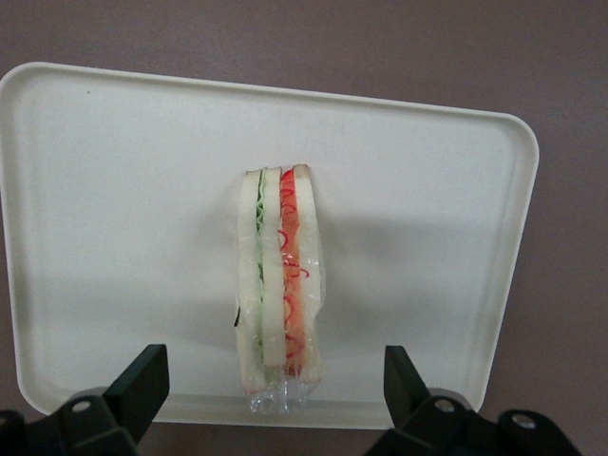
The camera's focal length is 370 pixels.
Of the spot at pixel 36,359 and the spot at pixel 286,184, the spot at pixel 36,359 is lower.
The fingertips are 12.7 centimeters off the table.
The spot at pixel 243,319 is 9.1 centimeters above the table.
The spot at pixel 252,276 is 7.7 centimeters above the table.
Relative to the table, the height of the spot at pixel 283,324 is 9.2 centimeters.
